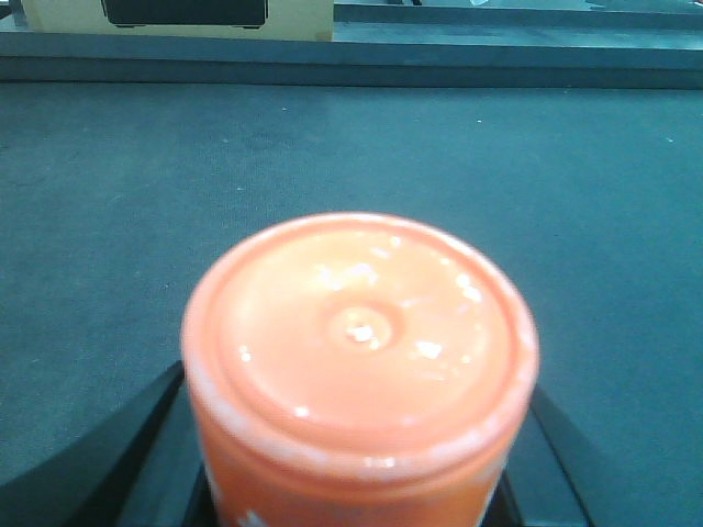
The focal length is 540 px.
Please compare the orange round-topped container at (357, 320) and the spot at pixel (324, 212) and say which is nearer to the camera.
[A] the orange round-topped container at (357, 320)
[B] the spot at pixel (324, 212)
A
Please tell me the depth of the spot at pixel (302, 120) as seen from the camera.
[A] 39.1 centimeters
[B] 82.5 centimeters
B
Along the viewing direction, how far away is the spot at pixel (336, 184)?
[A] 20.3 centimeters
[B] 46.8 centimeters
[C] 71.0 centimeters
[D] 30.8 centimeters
C
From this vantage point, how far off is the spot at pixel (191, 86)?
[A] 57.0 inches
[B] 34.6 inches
B
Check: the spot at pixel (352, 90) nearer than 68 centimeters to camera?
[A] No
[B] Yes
A
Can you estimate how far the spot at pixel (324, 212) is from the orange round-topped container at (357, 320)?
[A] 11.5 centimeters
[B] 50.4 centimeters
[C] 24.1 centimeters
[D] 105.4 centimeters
B
